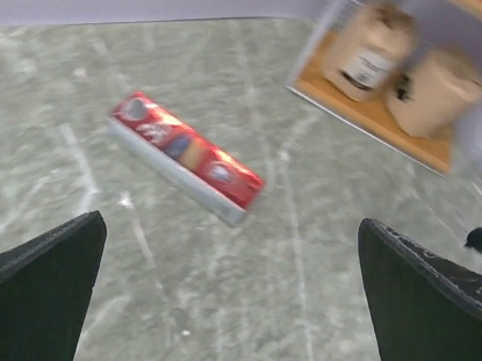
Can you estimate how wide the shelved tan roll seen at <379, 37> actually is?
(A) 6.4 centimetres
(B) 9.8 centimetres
B
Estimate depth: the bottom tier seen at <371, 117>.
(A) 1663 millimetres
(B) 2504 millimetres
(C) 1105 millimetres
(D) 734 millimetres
D
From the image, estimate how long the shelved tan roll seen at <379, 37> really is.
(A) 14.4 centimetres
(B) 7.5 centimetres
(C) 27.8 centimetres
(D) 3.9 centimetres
A
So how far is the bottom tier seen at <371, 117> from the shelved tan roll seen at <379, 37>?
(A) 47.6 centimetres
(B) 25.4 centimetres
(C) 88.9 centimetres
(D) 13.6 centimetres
D
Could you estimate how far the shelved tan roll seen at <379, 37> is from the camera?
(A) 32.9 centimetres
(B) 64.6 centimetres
B
